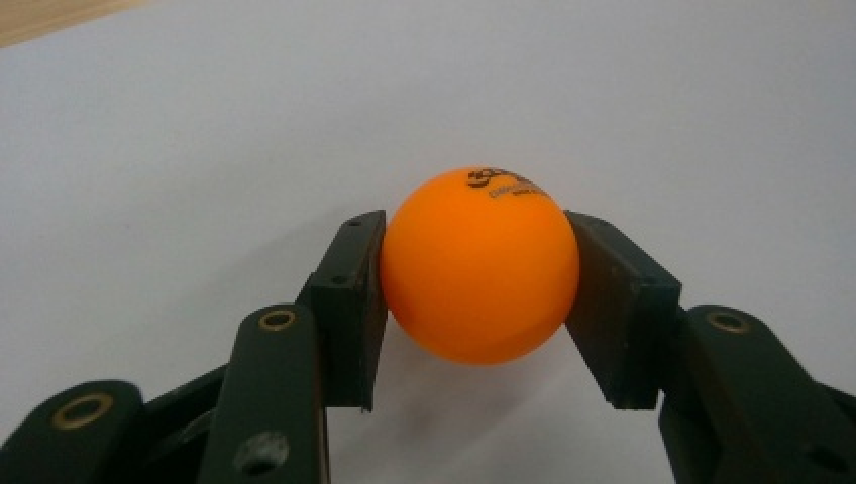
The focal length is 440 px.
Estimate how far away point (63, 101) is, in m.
0.155
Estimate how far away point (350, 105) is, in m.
0.164
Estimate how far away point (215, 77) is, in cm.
16.5
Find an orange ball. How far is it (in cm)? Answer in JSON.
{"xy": [479, 255], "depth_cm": 6.7}
